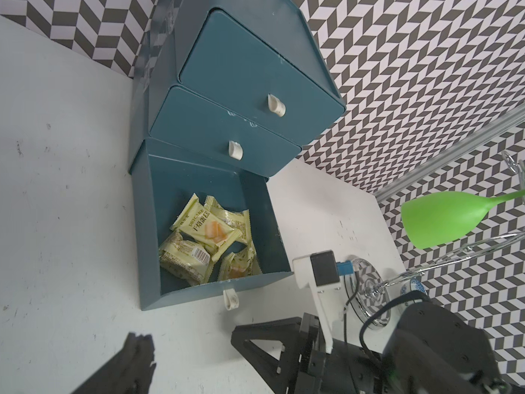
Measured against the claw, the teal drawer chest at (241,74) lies left.
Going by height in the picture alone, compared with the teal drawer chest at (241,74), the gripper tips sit lower.
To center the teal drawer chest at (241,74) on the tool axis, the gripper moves 0.6 in left and 3.0 in up.
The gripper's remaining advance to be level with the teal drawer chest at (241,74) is 8.1 in.
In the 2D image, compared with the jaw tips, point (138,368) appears lower.
